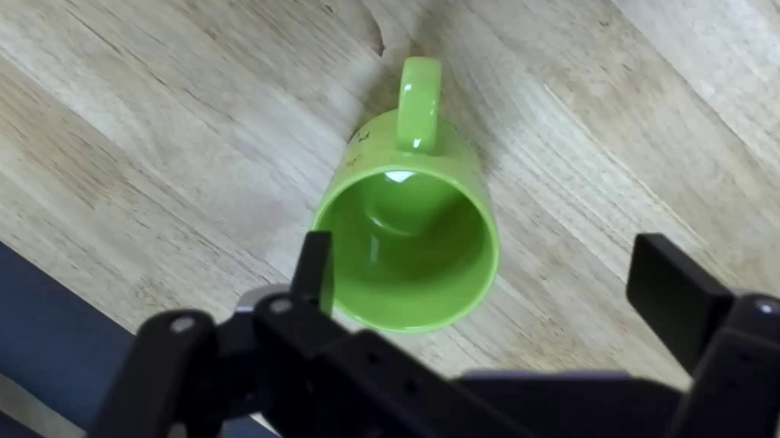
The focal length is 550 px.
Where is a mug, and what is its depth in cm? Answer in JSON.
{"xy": [406, 217], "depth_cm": 33.6}
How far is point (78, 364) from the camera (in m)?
0.740
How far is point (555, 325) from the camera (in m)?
0.366
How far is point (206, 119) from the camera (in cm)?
33.0
